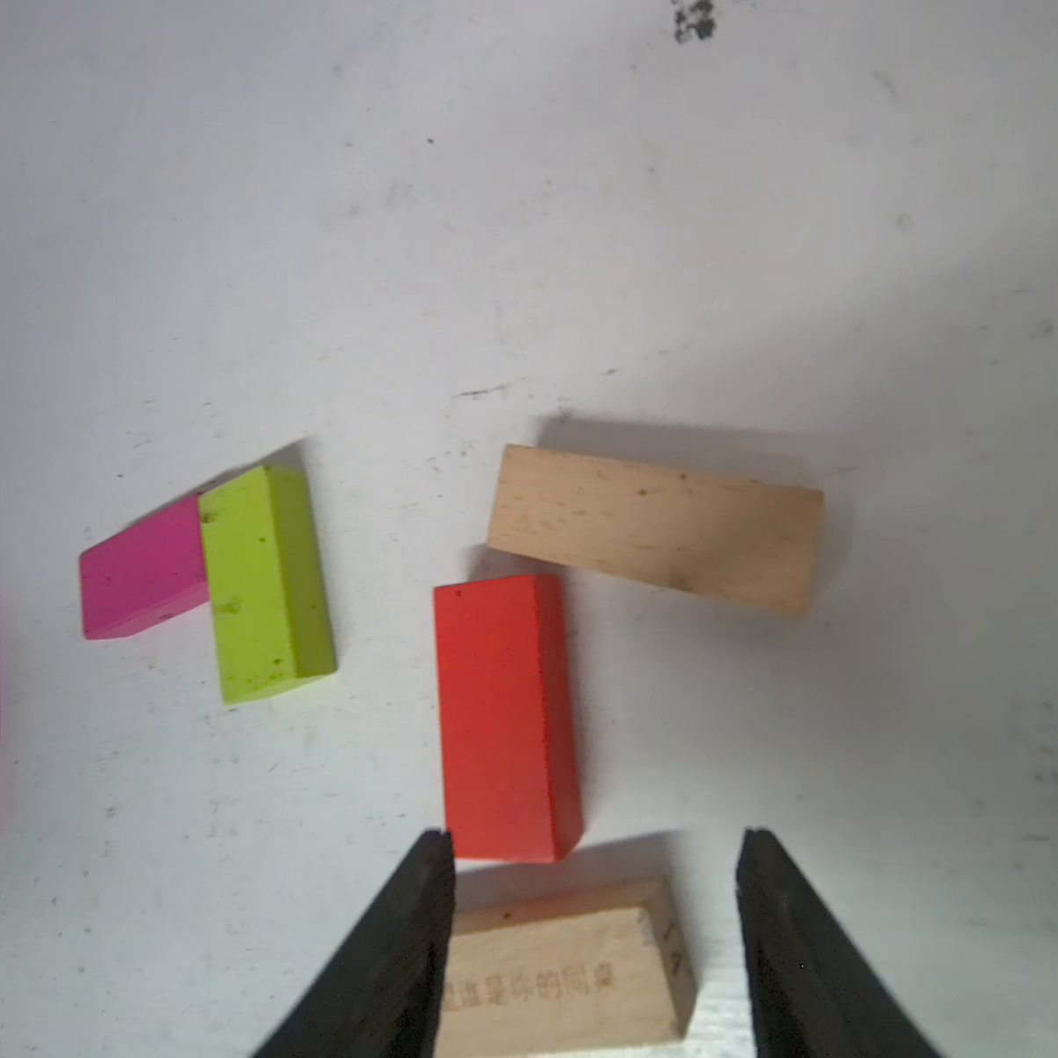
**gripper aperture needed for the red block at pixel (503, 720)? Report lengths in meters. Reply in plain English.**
Looks like 0.03 meters.

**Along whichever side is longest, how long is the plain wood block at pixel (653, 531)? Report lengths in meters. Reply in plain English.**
Maybe 0.08 meters.

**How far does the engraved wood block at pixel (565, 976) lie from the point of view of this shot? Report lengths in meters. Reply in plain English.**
Depth: 0.13 meters.

